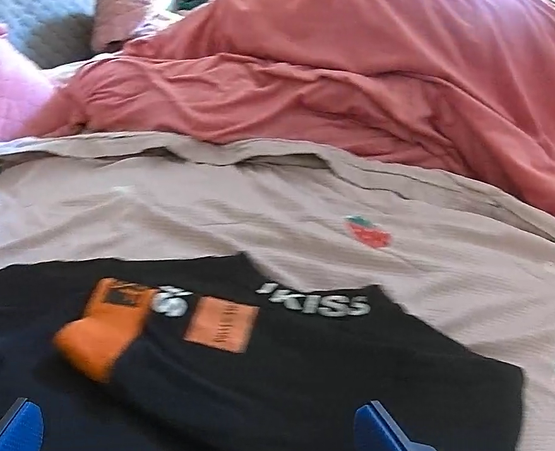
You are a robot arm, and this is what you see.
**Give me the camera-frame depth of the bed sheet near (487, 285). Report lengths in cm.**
37.6 centimeters

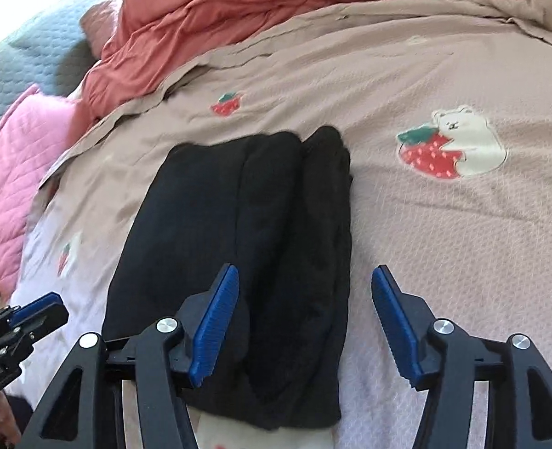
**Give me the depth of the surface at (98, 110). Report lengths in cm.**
64.5 centimeters

